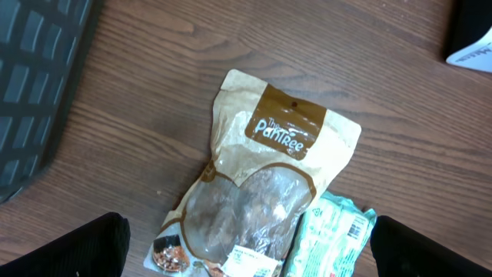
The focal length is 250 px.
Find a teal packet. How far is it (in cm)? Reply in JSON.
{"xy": [335, 228], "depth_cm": 26.9}
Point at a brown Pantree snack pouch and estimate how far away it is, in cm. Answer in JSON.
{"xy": [282, 143], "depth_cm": 25.2}
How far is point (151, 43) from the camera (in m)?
0.264
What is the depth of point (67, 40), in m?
0.202
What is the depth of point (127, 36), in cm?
26.2
